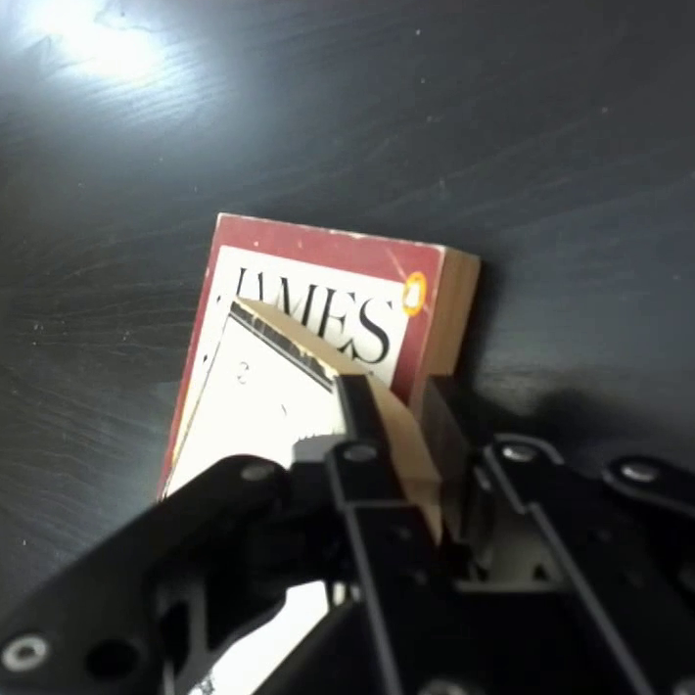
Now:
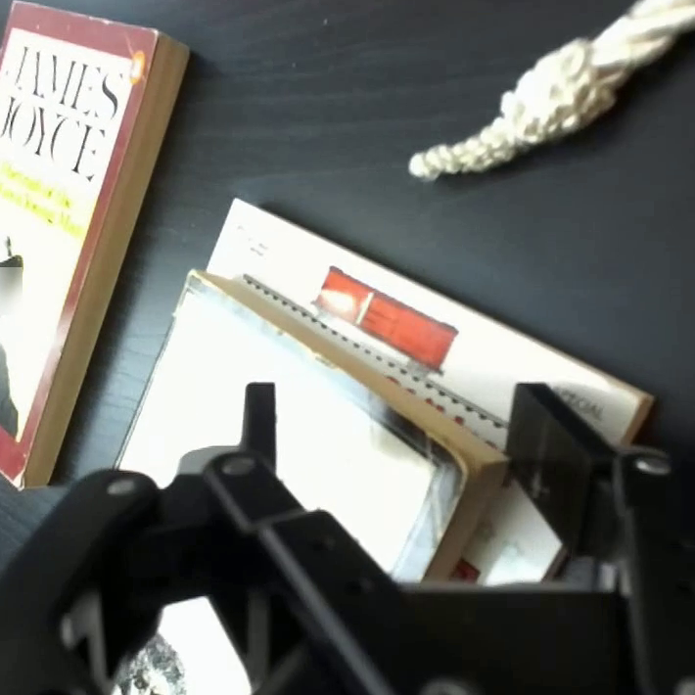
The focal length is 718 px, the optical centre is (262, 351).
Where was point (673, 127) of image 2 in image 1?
out of view
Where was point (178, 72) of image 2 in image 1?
[468, 292]
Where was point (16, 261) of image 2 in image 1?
hidden
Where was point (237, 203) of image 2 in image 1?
hidden
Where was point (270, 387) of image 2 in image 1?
moved
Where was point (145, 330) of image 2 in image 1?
hidden
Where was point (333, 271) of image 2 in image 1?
out of view
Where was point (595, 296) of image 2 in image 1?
out of view
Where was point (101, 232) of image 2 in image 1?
hidden
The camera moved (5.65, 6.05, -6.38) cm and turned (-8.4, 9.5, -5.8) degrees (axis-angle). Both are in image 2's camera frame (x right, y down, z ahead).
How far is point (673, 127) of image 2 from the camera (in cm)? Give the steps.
Same point in image 1: out of view, so can't triangulate
Depth by eye ≈ 16.6 cm
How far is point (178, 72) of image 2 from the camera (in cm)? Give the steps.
Same point in image 1: (468, 292)
Lens distortion: small
Without the rotation = (468, 292) rotated by (8.4, -9.5, 5.8) degrees = (357, 203)
Disparity in x = 357 − 178 = 179 px
Pixels from centre = 357 − 262 = 95 px
Depth = (focal length × move right − pixels from centre × move ahead) / disparity = (718 × 5.65 − 95 × (-6.38)) / 179 = (4056.7 − (-606.1)) / 179 = 4662.8 / 179 = 26.0 cm
